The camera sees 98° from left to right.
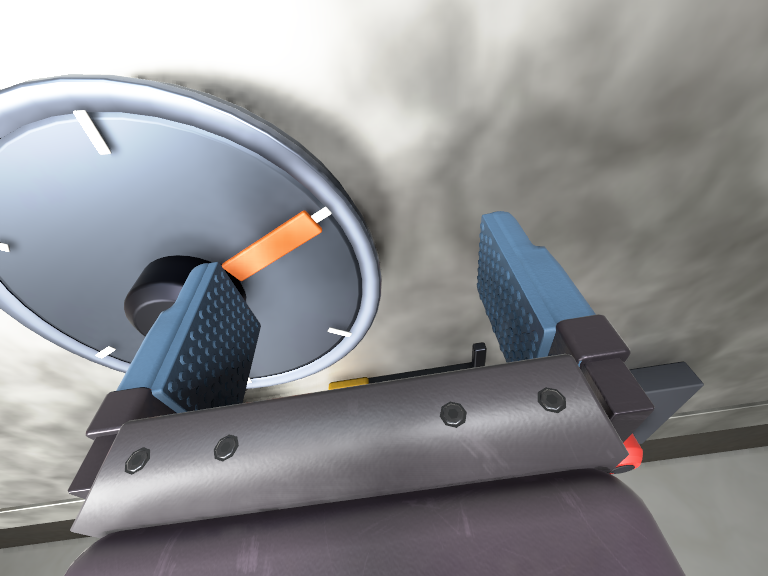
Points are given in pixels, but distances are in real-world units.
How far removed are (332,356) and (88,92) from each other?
162 millimetres

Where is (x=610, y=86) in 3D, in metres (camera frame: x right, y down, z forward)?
(0.095, -0.084, 0.138)

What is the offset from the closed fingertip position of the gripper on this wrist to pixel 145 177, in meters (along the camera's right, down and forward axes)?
(-0.080, -0.037, -0.006)

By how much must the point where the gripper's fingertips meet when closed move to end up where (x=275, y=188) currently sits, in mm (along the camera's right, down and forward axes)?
(-33, -35, 1)

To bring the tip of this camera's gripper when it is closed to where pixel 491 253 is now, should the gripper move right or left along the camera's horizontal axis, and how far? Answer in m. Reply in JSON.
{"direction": "right", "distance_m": 0.045}

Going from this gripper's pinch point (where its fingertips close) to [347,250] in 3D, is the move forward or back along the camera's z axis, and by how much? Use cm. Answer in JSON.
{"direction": "forward", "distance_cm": 2.5}

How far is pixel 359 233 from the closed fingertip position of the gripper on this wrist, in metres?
0.03

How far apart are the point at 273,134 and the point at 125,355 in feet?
0.56

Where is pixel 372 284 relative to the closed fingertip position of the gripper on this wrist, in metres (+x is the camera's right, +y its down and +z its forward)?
(0.004, 0.003, 0.039)

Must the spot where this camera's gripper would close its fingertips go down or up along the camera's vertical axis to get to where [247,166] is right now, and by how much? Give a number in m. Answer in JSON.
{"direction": "up", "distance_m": 0.041}

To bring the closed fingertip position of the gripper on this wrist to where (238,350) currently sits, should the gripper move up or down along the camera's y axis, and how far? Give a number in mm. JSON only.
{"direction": "down", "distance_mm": 28}

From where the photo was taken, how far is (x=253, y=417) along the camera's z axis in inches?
2.61

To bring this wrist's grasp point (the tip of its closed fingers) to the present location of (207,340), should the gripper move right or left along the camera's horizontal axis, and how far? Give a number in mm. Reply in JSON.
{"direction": "left", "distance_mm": 46}

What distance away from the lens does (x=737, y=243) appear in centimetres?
20.7

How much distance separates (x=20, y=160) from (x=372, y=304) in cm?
14.8

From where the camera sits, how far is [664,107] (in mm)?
146

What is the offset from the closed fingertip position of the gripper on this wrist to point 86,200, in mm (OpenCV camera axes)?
(-106, -29, -2)

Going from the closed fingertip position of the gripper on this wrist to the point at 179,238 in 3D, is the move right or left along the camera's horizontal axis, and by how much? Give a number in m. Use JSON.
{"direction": "left", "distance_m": 0.079}

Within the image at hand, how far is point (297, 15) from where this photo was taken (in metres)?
0.12

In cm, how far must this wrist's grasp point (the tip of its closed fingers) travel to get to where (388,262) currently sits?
6.7
